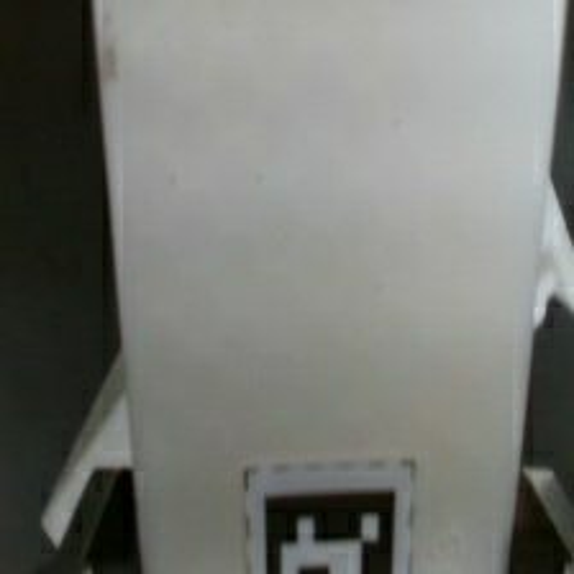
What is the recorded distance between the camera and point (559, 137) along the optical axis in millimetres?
216

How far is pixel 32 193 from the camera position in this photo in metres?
0.216

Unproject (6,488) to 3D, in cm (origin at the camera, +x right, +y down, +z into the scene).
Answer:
(-17.0, 6.9, 24.1)

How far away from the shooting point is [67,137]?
0.212 meters

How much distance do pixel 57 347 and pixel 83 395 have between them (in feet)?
0.068

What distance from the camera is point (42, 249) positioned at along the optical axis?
22.1 centimetres

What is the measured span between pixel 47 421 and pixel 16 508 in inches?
1.55

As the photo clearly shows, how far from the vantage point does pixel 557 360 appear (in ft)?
0.783

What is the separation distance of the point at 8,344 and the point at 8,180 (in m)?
0.053

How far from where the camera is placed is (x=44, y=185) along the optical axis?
21.5 cm

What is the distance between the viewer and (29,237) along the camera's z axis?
0.219m

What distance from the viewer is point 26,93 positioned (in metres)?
0.207

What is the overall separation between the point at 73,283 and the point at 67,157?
1.53 inches

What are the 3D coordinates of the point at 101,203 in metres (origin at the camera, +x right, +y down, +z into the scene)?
(-0.102, -0.024, 0.218)

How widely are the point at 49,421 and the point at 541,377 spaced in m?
0.290

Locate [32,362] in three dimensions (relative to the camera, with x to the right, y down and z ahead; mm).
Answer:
(-147, 26, 231)

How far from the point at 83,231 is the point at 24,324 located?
47 millimetres

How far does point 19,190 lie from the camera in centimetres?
21.5
